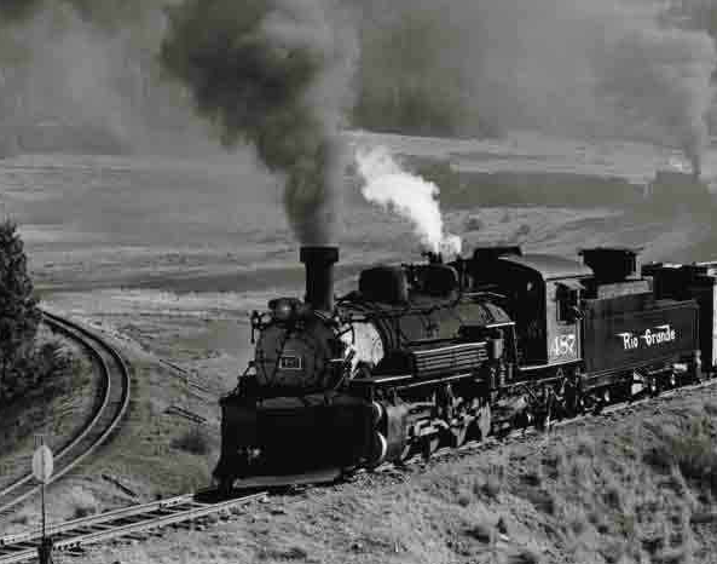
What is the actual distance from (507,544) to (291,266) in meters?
44.0

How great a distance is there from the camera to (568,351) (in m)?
21.6

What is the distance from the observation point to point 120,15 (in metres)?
29.9

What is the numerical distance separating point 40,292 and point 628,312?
36848 millimetres

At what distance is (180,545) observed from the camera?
48.2ft

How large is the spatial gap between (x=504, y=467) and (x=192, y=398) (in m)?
13.2

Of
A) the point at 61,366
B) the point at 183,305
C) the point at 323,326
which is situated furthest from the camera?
the point at 183,305

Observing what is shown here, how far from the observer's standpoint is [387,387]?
55.9 feet

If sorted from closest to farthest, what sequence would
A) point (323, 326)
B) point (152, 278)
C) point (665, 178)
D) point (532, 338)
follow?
point (323, 326), point (532, 338), point (152, 278), point (665, 178)

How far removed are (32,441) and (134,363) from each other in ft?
17.6

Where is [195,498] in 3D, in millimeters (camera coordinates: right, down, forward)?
(-2426, 3220, 17416)

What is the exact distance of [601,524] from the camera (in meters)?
19.1

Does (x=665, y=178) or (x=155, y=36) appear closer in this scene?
(x=155, y=36)

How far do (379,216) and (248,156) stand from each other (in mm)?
11151

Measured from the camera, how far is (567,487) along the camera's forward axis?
1949cm

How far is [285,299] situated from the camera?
54.9 feet

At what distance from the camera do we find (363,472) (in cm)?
1793

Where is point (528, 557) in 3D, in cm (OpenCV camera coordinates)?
(254, 408, 1697)

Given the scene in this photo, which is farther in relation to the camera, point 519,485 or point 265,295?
point 265,295

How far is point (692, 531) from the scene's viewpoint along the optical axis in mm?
19949

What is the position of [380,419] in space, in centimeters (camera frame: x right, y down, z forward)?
(33, 200, 1676)

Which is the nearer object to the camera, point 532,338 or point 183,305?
point 532,338

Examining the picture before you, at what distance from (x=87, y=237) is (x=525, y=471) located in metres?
56.1
